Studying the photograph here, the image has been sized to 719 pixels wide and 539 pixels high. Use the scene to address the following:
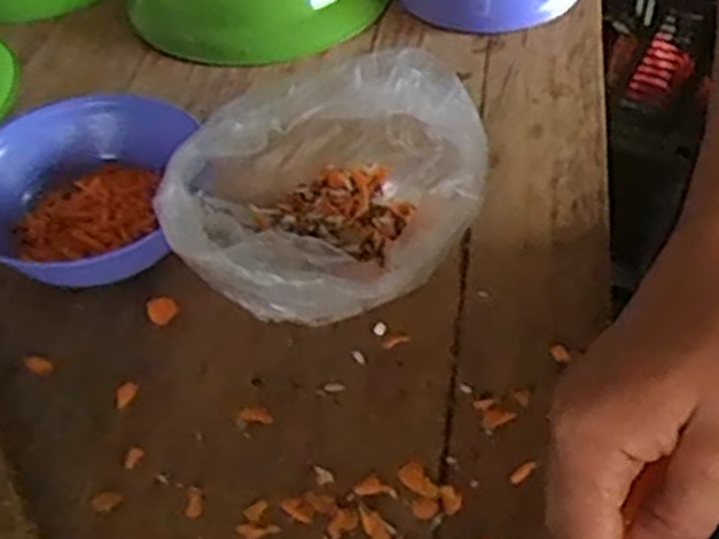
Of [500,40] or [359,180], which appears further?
[500,40]

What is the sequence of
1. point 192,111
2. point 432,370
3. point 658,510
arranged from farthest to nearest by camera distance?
point 192,111 → point 432,370 → point 658,510

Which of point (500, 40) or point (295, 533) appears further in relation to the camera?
point (500, 40)

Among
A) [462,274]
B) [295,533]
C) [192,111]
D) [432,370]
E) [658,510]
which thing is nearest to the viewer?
[658,510]

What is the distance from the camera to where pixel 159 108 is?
2.019 feet

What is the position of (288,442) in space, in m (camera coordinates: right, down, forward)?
(-0.035, 0.085, 0.455)

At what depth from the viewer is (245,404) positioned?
1.544ft

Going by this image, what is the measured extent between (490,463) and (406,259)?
113 millimetres

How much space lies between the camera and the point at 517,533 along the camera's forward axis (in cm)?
40.8

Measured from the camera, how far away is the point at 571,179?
570 mm

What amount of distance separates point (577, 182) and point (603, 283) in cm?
8.2

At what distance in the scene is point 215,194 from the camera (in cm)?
52.7

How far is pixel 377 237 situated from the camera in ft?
1.723

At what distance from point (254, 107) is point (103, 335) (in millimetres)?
153

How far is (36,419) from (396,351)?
0.620ft

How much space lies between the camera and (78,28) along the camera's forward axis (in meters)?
0.739

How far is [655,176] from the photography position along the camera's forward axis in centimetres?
126.3

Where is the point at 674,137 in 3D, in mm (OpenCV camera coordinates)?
(447, -188, 1286)

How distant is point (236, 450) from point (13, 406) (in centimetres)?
12.5

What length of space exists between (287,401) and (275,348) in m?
0.035

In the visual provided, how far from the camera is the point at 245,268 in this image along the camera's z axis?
1.462 ft

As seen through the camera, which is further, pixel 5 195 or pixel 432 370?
pixel 5 195

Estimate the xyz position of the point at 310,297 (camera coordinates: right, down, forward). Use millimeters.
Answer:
(-25, 14, 457)
